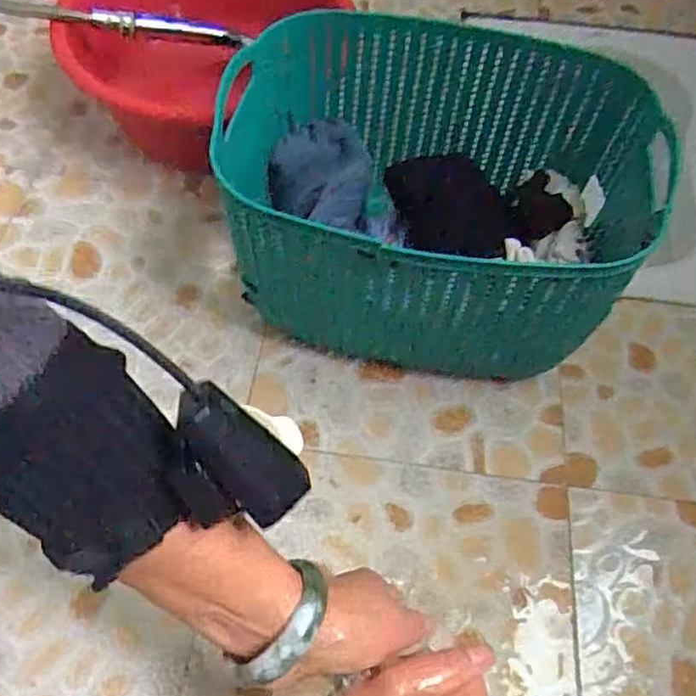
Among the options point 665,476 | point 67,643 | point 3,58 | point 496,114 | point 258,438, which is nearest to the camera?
point 258,438

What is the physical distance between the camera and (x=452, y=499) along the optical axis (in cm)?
59.2

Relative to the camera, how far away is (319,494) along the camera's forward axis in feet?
1.942

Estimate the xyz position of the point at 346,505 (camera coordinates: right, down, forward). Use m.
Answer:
(-0.001, 0.139, 0.589)

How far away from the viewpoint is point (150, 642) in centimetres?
51.5

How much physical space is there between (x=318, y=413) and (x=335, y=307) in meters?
0.104

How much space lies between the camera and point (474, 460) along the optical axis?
61.5 centimetres

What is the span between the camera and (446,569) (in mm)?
555

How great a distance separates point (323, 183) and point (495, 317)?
25.5 cm

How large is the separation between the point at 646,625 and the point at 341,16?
60.2 centimetres

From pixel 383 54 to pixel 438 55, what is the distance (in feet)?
0.181

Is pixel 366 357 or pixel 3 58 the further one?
pixel 3 58

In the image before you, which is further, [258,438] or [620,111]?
[620,111]

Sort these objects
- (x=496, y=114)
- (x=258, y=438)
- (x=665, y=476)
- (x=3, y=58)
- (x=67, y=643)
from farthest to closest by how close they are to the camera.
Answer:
1. (x=3, y=58)
2. (x=496, y=114)
3. (x=665, y=476)
4. (x=67, y=643)
5. (x=258, y=438)

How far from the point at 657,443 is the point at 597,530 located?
0.114m

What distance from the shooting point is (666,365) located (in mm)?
688

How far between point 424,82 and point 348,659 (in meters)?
0.545

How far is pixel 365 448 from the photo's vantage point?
0.618m

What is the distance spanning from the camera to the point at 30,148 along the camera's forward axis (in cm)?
81.9

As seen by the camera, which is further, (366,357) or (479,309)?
(366,357)

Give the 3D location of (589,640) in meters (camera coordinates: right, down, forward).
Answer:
(0.194, 0.235, 0.535)

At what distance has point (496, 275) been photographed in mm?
488

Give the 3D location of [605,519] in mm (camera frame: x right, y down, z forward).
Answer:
(230, 153, 592)
